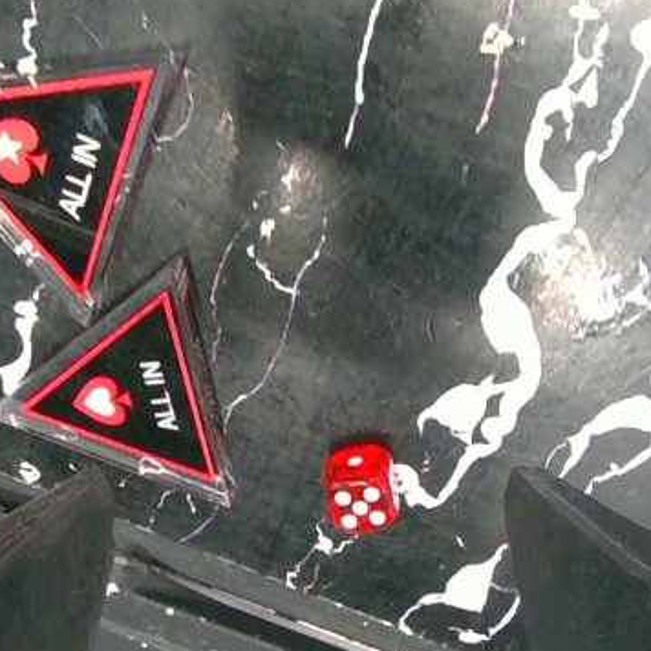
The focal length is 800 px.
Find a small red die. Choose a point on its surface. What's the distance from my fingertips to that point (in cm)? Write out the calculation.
Where the fingertips would meet: pixel (311, 481), depth ≈ 14.9 cm
Small red die: pixel (361, 498), depth ≈ 20.7 cm
Ahead = object depth − fingertip depth = 20.7 − 14.9 = 5.8 cm
Right of the fingertips ≈ 1.2 cm
Down from the fingertips ≈ 1.2 cm
Straight-line distance = √(ahead² + right² + down²) = √(5.8² + 1.2² + 1.2²) = 6.0 cm
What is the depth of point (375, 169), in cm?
18.4
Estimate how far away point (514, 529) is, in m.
0.14
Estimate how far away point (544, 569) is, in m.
0.12
